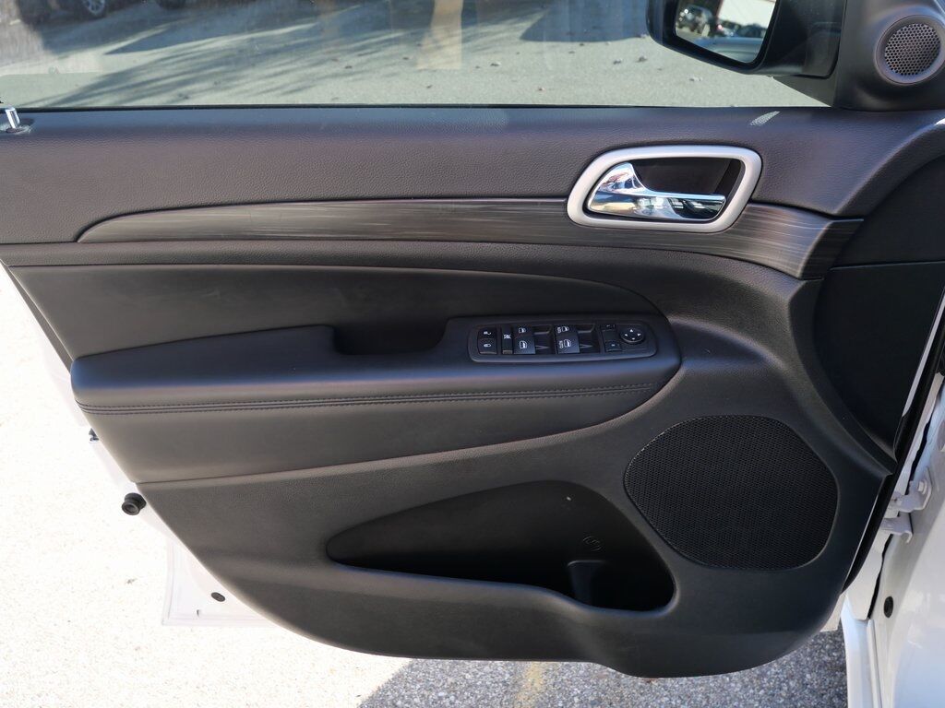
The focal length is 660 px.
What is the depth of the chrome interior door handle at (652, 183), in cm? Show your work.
Edge pixels: (576, 182), (753, 192)
True size ≈ 16.3 cm
Size in the image = √((753 − 576)² + (192 − 182)²) = 177 px
Distance from the camera = focal length × true size / size in the image = 660 × 16.3 / 177 = 60.8 cm
